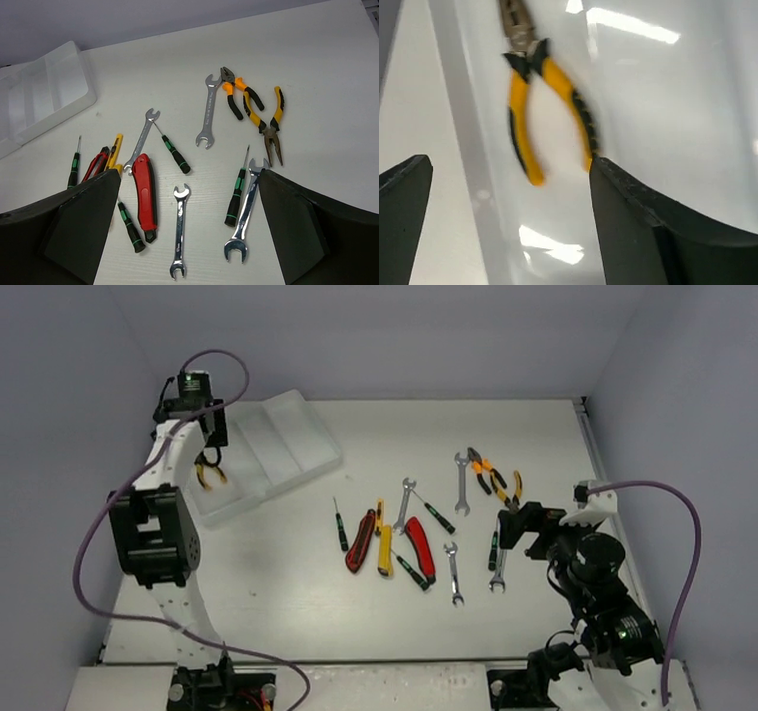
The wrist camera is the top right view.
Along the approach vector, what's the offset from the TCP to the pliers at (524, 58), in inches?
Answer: Still 4.8 inches.
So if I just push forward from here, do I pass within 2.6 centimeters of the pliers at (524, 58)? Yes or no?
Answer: No
